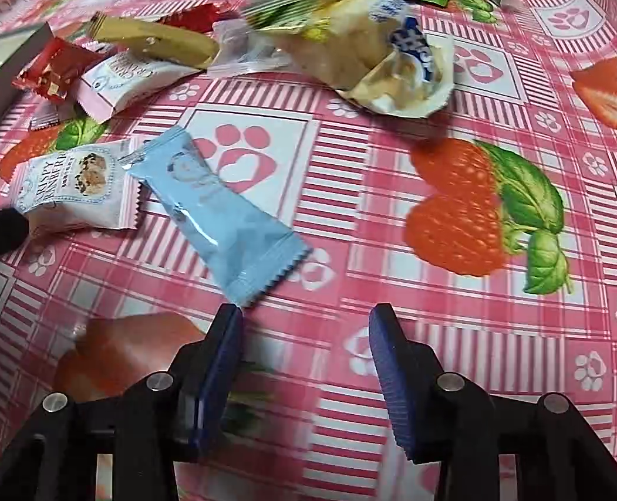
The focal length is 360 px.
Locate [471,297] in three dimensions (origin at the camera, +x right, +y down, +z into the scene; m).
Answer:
(0.064, 0.020, 0.132)

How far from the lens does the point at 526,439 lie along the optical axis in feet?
0.207

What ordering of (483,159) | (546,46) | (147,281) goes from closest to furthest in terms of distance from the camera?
(147,281)
(483,159)
(546,46)

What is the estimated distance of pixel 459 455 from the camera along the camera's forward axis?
0.057 meters

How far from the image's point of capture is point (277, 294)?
13.5 cm

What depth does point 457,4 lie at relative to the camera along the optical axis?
0.254 metres

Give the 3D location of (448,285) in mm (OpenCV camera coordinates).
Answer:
(55, 15, 135)

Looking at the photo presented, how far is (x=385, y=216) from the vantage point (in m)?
0.150

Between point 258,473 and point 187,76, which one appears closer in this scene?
point 258,473

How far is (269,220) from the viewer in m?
0.142

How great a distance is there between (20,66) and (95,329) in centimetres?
24.6

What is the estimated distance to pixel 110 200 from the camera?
144mm

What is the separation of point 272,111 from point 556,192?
0.156m

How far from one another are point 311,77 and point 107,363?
18.3 centimetres

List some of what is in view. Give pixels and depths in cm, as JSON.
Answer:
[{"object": "cracker packet", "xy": [80, 183], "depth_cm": 13.9}, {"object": "big yellow-green bag", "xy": [361, 54], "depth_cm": 15.3}, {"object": "bar packet", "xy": [215, 206], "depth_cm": 14.1}]

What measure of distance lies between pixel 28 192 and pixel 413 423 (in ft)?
0.596

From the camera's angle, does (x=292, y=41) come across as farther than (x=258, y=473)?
Yes

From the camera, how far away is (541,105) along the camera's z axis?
18.6 centimetres
